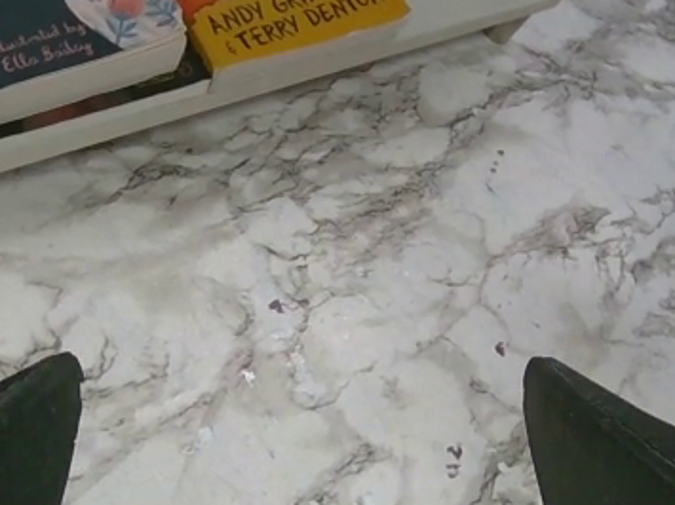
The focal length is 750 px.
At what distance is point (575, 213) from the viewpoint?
0.562 meters

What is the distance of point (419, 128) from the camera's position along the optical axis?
53.2 centimetres

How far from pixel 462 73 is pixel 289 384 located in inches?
11.50

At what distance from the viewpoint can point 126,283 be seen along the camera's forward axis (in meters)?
0.400

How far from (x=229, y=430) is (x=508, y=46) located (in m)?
0.394

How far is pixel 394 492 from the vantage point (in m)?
0.412

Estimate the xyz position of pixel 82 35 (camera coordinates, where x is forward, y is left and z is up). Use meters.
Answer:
(0.328, 0.111, 0.095)

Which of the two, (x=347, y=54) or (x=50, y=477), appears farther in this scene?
(x=347, y=54)

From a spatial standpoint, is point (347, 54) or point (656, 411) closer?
point (347, 54)

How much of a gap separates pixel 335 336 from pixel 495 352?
4.39 inches

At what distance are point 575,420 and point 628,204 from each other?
20.26 inches

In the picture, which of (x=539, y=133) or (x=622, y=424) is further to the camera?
(x=539, y=133)

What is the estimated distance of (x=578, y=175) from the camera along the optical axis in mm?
580

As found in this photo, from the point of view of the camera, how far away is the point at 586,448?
0.368 feet

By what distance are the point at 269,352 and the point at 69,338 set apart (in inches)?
4.20

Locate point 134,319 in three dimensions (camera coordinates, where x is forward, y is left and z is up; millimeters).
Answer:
(393, 108, -36)

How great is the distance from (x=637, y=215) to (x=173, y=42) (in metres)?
0.401

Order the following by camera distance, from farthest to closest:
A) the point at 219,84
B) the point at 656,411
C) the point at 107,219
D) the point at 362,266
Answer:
the point at 656,411 > the point at 362,266 > the point at 107,219 > the point at 219,84

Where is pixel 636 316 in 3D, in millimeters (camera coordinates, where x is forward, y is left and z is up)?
(542, -218, -47)

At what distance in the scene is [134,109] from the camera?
363 millimetres

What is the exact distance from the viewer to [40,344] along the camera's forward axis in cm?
36.9

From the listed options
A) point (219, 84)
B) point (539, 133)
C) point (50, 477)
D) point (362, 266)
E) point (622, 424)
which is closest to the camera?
point (622, 424)

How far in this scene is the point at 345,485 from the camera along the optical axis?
1.319 feet
